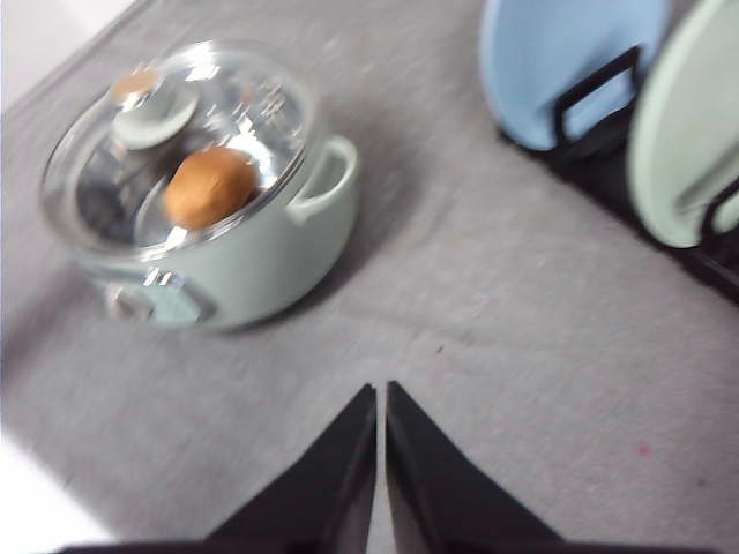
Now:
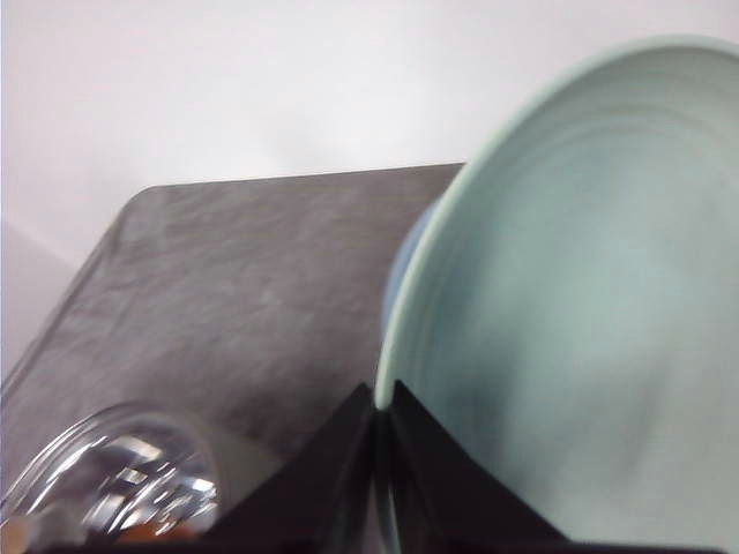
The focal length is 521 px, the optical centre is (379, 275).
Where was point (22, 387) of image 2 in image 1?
[66, 84]
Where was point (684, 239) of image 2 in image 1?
out of view
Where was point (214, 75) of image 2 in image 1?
out of view
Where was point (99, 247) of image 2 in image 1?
out of view
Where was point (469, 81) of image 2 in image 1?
out of view
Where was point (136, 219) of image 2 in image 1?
out of view
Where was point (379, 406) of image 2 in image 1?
on the gripper
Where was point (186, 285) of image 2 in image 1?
[247, 28]
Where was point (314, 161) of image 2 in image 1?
out of view
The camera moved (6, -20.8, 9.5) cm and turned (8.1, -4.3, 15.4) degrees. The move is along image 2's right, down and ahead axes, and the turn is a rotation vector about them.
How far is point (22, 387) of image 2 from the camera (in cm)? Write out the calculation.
In image 1: (66, 84)
Lens distortion: small
Corrected for the turn = (66, 84) rotated by (-8.1, 4.3, -15.4) degrees = (98, 247)
Parallax in y = 247 - 387 = -140 px
Pixels from centre = 247 - 275 = -28 px
Depth = (focal length × move down - pixels from centre × move ahead) / parallax = (521 × (-20.8) - (-28) × 9.5) / (-140) = (-10836.8 - (-266)) / (-140) = -10570.8 / (-140) = 75.5 cm
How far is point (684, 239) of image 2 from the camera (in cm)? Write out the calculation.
In image 1: out of view, so can't triangulate
Depth ≈ 17.2 cm
